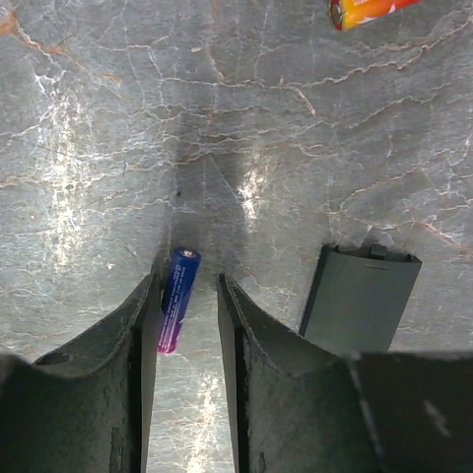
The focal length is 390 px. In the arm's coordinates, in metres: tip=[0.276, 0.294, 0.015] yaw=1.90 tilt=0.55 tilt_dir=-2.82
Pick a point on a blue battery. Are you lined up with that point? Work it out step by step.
Blue battery: pixel (178, 296)
Spot straight below the gripper: (187, 284)
Error right in the picture: about -0.004 m
Error up in the picture: about -0.004 m
Picture right, in the arm's axes = (cos(yaw), sin(yaw)) = (cos(1.90), sin(1.90)) = (-0.323, 0.946)
Picture up, in the arm's axes = (-sin(yaw), cos(yaw)) = (-0.946, -0.323)
Move = error right * picture right + error up * picture up = -0.004 * (-0.323, 0.946) + (-0.004) * (-0.946, -0.323) = (0.005, -0.002) m
Target = tip + move = (0.276, 0.294) + (0.005, -0.002) = (0.281, 0.292) m
Distance to move = sqrt(0.005^2 + (-0.002)^2) = 0.005 m
Lined up (within 0.02 m)? 0.005 < 0.02, so yes
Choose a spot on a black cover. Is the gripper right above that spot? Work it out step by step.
Black cover: pixel (360, 301)
Spot straight below the gripper: (187, 284)
Error right in the picture: about 0.068 m
Error up in the picture: about -0.007 m
Picture right, in the arm's axes = (cos(yaw), sin(yaw)) = (cos(1.90), sin(1.90)) = (-0.323, 0.946)
Picture up, in the arm's axes = (-sin(yaw), cos(yaw)) = (-0.946, -0.323)
Move = error right * picture right + error up * picture up = 0.068 * (-0.323, 0.946) + (-0.007) * (-0.946, -0.323) = (-0.015, 0.067) m
Target = tip + move = (0.276, 0.294) + (-0.015, 0.067) = (0.261, 0.361) m
Distance to move = sqrt((-0.015)^2 + 0.067^2) = 0.069 m
Lined up (within 0.02 m)? 0.069 >= 0.02, so no
